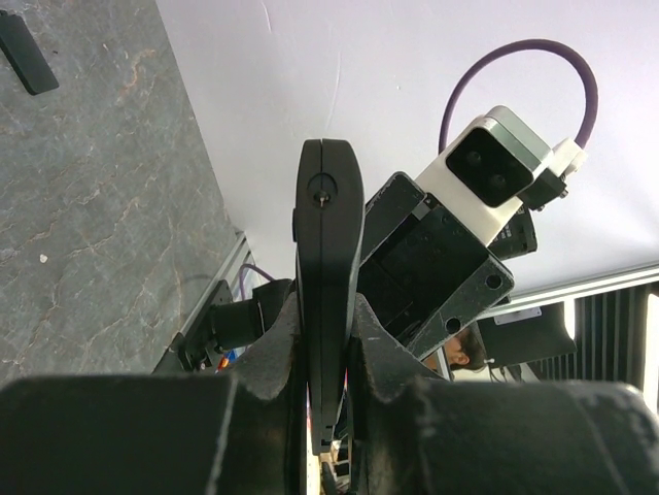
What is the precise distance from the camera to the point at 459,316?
21.6cm

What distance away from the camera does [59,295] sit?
1.008 ft

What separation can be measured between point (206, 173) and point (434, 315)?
22.87 inches

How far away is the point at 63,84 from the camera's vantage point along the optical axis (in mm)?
369

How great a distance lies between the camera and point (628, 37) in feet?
2.295

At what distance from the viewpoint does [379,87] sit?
29.00 inches

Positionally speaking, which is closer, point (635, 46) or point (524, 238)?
point (524, 238)

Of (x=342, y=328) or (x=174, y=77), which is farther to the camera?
(x=174, y=77)

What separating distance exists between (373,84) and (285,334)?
28.08 inches

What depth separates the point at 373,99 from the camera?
2.442ft

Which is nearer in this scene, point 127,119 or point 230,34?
point 127,119

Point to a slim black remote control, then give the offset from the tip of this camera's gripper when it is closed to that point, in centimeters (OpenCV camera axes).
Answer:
(327, 228), offset (0.1, -2.3, -7.0)

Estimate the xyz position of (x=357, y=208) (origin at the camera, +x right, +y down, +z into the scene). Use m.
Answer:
(0.004, -0.008, 0.080)

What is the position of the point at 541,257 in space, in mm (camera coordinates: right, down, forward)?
(437, 19, 855)

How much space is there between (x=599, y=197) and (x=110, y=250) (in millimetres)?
870

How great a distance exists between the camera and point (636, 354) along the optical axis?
265.8cm

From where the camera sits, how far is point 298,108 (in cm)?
74.4

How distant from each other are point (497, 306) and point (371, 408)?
89.8 centimetres
